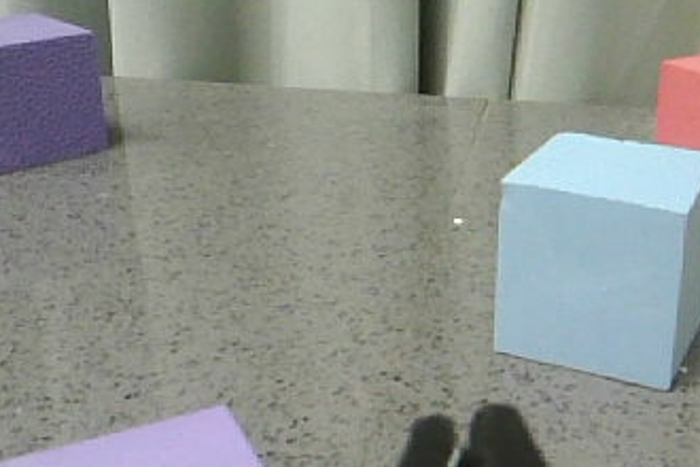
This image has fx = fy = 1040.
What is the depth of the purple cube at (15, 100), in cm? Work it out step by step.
True size: about 7.5 cm
Opposite edges: (5, 18), (24, 166)
Size in pixels = sqrt((24 - 5)^2 + (166 - 18)^2) = 149 px
Distance = focal length * true size / size in pixels = 1040 * 7.5 / 149 = 52.3 cm
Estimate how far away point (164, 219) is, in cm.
44.5
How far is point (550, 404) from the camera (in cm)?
31.9
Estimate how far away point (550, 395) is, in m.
0.324
